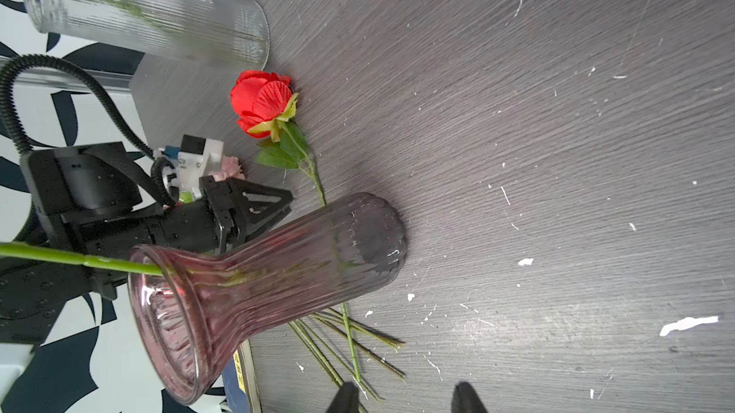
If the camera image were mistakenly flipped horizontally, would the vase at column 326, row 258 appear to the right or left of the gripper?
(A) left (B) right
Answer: (B) right
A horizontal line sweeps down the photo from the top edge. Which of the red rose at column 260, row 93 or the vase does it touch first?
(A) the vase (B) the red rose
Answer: (B) the red rose
